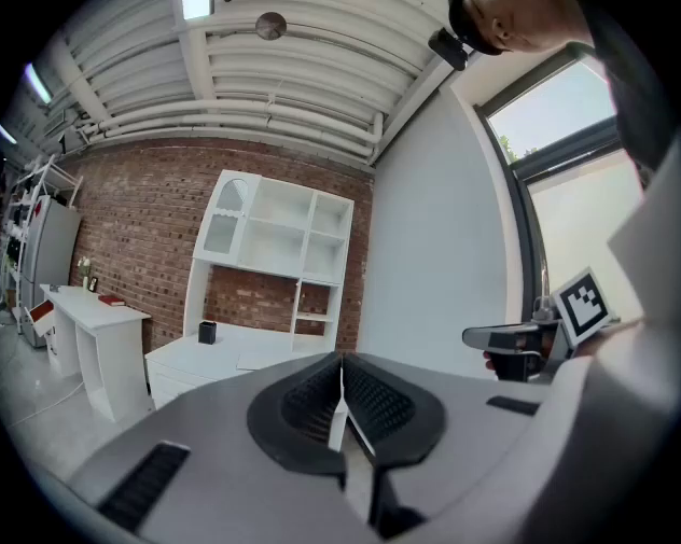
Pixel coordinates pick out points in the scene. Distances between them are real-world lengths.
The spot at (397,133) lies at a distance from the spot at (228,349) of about 92.0in.
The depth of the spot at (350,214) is 47.3in.
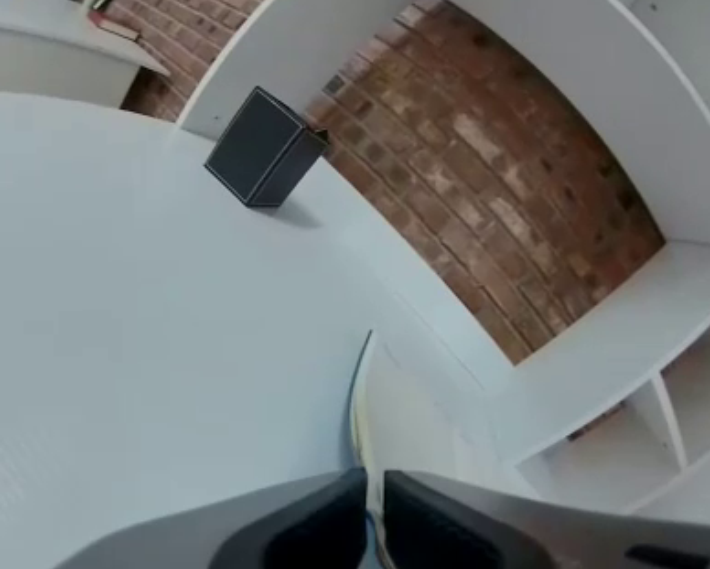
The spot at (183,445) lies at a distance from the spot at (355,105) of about 27.3in.
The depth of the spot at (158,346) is 5.2in.
